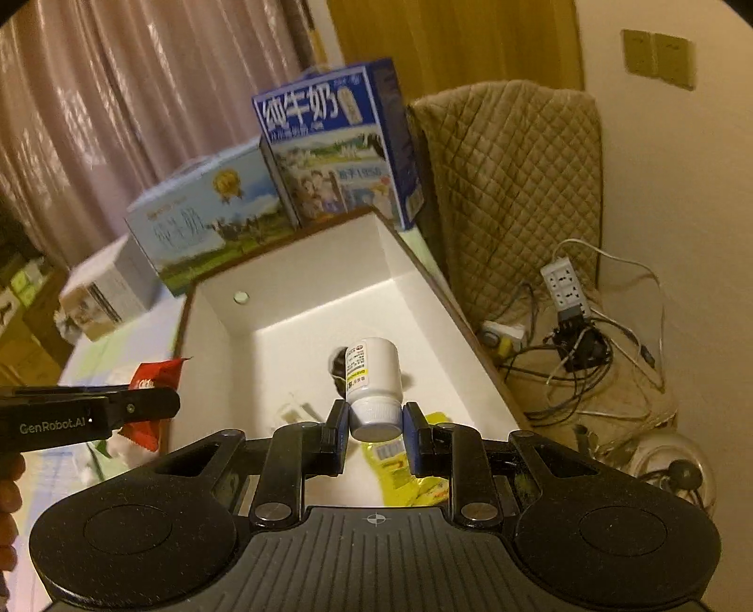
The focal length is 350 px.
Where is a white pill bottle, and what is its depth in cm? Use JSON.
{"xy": [372, 366], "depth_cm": 14.1}
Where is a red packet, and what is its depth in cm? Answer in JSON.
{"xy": [165, 373], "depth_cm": 19.3}
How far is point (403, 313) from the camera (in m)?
0.429
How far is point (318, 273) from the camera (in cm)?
44.4
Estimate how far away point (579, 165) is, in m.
0.597
